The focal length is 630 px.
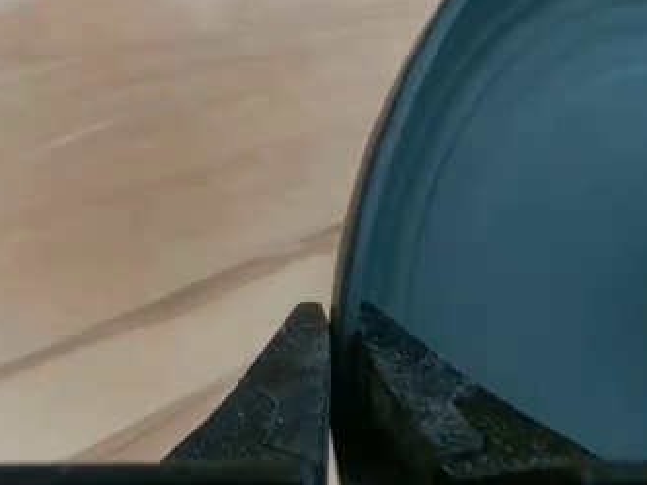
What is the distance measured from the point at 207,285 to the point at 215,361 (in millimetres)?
37

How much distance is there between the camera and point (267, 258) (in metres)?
0.279

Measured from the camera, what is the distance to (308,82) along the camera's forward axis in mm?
268

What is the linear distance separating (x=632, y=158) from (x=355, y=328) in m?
0.090

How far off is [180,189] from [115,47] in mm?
58

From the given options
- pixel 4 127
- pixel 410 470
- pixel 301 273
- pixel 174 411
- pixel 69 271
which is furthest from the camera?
pixel 301 273

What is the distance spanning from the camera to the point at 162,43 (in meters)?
0.215

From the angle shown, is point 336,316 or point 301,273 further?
point 301,273

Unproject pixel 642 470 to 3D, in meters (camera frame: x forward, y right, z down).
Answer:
(0.037, 0.018, 0.013)

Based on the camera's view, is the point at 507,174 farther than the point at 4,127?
No

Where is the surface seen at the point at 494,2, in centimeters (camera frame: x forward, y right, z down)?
(12.1, 3.2, -4.6)

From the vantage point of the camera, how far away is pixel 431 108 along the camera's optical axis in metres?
0.122

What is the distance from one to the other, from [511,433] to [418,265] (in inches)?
2.58

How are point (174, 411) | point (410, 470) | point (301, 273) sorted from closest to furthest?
point (410, 470) → point (174, 411) → point (301, 273)

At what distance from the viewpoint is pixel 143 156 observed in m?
0.222

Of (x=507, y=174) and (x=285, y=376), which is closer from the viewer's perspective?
(x=285, y=376)

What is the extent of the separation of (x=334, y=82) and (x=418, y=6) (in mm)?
63

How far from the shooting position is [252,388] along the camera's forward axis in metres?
0.072

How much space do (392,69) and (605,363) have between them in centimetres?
19.0

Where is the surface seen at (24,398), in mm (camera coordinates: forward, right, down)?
(215, -105, 55)

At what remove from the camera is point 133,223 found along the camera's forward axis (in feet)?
0.746

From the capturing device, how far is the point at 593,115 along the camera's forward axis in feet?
0.464

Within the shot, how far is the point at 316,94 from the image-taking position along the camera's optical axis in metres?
0.273
